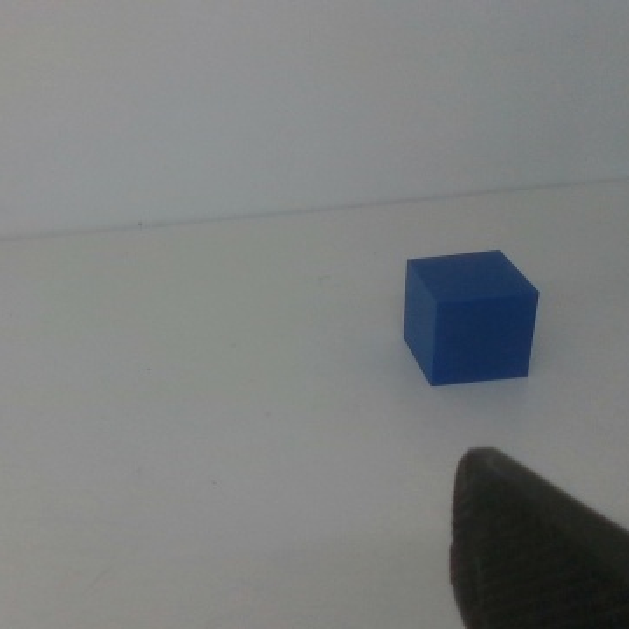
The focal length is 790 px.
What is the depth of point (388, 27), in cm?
55.7
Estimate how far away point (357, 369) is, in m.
0.424
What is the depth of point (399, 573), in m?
0.302
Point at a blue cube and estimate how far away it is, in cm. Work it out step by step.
Pixel: (470, 297)
Endpoints: (404, 324), (535, 311)
Apparent size = √((535 − 404)² + (324 − 311)²) = 132 px
Actual size ≈ 6.6 cm
Depth = focal length × actual size ÷ apparent size = 790 × 6.6 ÷ 132 = 39.5 cm
